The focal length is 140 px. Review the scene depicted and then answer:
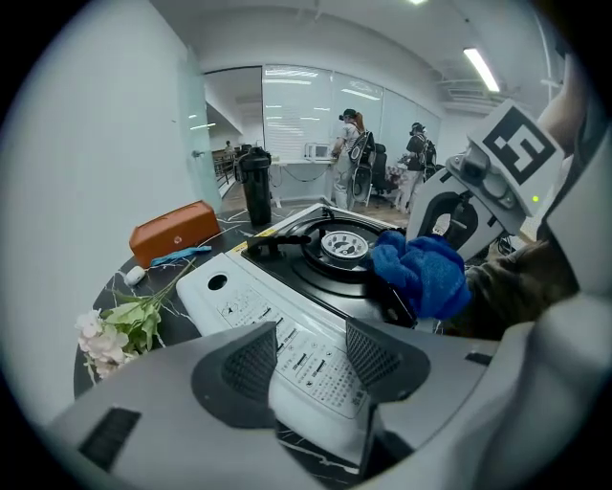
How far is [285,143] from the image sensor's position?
207.9 centimetres

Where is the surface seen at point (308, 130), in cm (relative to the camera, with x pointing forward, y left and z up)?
(203.8, 1.5, 193.2)

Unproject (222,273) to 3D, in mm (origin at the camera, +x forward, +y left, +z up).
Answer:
(155, 103, -32)

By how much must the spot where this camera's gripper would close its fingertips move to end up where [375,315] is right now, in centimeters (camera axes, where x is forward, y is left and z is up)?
(1.9, -5.8, -1.6)

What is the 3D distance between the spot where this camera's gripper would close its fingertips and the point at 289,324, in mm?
27

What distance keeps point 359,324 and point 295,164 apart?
2365mm

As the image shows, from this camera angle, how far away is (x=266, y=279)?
14.9cm

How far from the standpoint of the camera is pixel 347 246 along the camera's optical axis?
207 millimetres

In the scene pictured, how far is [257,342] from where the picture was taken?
69mm

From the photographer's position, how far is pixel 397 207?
8.295ft

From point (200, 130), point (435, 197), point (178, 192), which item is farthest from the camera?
point (200, 130)

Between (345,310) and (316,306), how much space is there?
2.7cm

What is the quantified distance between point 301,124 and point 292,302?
2750 millimetres

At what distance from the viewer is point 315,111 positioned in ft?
6.108

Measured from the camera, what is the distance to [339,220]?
0.261 meters

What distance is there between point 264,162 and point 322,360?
0.409 meters

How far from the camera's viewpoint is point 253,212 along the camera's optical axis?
1.332ft

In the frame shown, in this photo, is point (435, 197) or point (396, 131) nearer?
point (435, 197)

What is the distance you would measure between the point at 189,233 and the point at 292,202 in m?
2.321

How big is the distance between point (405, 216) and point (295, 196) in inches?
77.82

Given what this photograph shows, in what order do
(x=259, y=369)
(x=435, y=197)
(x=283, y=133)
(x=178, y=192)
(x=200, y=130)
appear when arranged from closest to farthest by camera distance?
(x=259, y=369) → (x=435, y=197) → (x=178, y=192) → (x=200, y=130) → (x=283, y=133)

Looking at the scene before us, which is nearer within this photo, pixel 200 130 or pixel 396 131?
pixel 200 130

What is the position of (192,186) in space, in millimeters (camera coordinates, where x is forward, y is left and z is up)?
(1380, 1393, 719)

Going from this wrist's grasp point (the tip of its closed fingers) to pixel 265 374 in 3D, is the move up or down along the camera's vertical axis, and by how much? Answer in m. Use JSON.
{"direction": "down", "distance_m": 0.027}

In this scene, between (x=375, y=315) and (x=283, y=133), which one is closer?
(x=375, y=315)

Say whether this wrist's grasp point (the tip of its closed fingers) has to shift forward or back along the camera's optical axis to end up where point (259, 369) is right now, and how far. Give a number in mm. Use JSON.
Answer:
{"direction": "back", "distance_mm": 44}

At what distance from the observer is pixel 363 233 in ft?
0.779
